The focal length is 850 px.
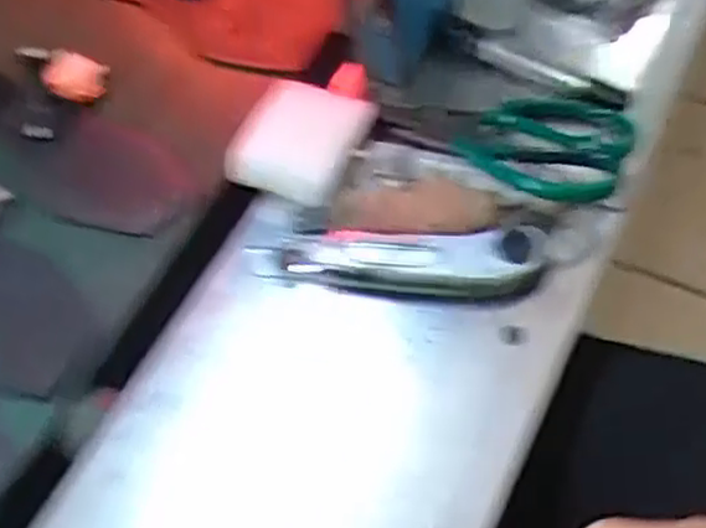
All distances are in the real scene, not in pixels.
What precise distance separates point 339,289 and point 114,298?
5.25 inches

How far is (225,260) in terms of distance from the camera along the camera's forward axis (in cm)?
49.5

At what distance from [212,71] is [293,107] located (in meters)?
0.118

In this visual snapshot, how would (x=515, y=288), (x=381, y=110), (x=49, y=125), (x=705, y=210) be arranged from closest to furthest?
(x=515, y=288) → (x=381, y=110) → (x=49, y=125) → (x=705, y=210)

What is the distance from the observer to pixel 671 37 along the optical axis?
56.3cm

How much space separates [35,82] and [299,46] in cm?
18.7

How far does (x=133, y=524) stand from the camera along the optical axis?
19.16 inches

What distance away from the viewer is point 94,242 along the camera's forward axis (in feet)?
1.746

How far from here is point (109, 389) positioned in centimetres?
48.7

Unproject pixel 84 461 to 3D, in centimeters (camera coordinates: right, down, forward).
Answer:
(-14.9, 11.0, 48.1)

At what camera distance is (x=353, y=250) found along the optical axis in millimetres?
467

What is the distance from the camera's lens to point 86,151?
0.573 metres

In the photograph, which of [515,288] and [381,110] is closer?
[515,288]

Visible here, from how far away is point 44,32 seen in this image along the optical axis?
67.1 cm

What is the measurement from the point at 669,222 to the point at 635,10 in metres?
0.951

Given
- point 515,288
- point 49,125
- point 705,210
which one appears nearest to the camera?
point 515,288

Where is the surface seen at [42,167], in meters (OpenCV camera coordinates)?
(-0.201, -0.063, 0.562)

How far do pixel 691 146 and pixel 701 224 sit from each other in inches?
6.69

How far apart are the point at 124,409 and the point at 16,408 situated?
0.058 metres

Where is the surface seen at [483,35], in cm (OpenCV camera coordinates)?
(8.4, -14.8, 54.3)

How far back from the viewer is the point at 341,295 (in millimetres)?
477

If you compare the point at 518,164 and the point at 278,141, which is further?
the point at 278,141

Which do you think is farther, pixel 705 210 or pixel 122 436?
pixel 705 210
